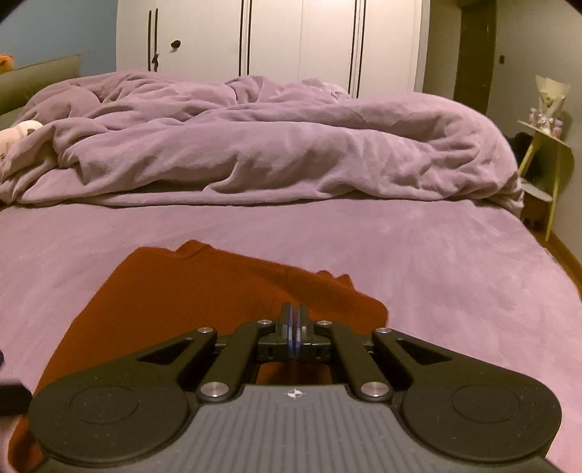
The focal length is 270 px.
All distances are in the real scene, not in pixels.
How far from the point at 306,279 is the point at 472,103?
346.5 cm

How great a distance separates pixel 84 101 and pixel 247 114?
29.12 inches

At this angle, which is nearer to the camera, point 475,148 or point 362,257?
point 362,257

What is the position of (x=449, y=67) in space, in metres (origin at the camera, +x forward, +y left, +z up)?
(2.586, -2.047, 2.369)

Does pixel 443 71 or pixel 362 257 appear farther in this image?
pixel 443 71

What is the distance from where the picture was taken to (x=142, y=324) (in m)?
0.167

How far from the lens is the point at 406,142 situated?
452 millimetres

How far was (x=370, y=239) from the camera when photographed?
12.96 inches

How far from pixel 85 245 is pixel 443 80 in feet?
13.043

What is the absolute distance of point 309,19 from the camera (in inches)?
55.14

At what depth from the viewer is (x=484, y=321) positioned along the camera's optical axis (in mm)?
217

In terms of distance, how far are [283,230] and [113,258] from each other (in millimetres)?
228

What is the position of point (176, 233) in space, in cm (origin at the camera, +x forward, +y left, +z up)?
(33.8, 15.8, 1.6)

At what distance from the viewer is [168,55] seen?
1586mm

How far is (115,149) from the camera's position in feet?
1.348

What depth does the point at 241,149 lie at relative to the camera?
399 mm

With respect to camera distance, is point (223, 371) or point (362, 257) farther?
point (362, 257)

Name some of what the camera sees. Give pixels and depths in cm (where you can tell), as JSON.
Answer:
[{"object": "small yellow-green side table", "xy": [546, 160]}, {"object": "crumpled purple duvet", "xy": [273, 146], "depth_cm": 40.5}, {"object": "pale soft toy", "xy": [18, 135]}]
